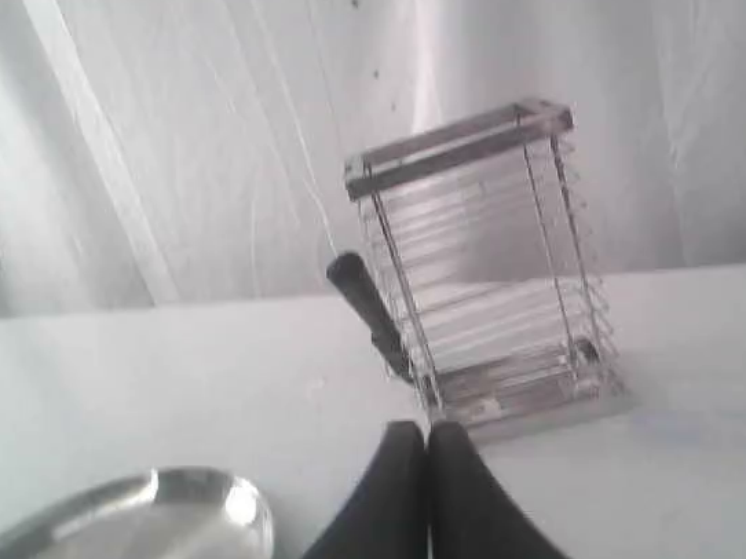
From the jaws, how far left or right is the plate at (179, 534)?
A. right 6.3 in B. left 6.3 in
B
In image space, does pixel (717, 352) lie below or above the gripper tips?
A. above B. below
A
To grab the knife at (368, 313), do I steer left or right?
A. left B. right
A
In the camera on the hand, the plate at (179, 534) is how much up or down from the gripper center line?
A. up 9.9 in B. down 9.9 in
B
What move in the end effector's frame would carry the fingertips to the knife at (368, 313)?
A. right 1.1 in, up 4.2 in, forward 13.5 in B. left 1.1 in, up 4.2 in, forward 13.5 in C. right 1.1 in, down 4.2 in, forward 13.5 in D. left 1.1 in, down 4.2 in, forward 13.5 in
D
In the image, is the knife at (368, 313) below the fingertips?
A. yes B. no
B
